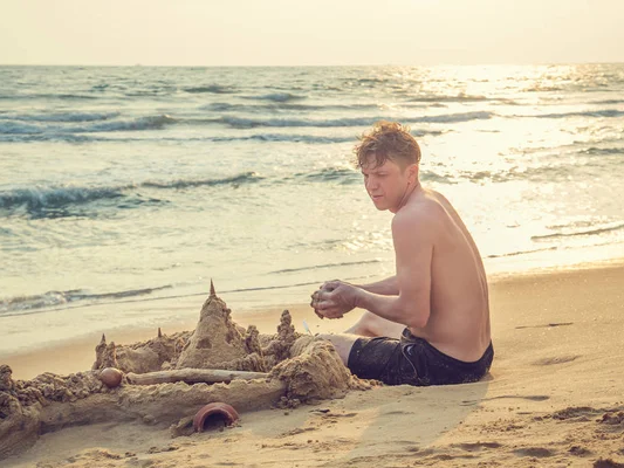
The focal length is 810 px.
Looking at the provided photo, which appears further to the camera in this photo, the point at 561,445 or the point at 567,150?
the point at 567,150

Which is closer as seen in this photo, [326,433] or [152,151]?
[326,433]

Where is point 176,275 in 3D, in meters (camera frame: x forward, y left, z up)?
(7.57, 1.28, -0.39)

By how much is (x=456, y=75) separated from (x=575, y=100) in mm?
25057

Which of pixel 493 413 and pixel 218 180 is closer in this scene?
pixel 493 413

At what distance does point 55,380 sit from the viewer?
373 centimetres

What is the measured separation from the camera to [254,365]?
13.5ft

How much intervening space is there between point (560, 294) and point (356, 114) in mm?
21002

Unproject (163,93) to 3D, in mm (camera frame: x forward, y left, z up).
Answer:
(31801, 5868, 5568)

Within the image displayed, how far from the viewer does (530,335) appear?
17.2 ft

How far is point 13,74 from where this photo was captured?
4004 centimetres

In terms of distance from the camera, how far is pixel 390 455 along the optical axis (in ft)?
9.26

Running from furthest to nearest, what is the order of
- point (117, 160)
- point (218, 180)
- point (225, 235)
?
point (117, 160)
point (218, 180)
point (225, 235)

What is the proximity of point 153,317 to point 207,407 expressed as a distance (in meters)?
2.90

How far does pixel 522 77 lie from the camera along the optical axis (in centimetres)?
5699

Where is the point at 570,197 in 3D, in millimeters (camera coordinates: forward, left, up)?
(11583, -3721, 530)

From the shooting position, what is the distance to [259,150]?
18392mm

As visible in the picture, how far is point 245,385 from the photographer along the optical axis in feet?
12.4

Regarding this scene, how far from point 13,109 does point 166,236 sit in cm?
1711

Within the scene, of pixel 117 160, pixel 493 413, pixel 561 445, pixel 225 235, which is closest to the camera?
pixel 561 445

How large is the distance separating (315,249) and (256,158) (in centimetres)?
854

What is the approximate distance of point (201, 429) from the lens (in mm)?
3487

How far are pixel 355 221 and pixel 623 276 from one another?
3736mm
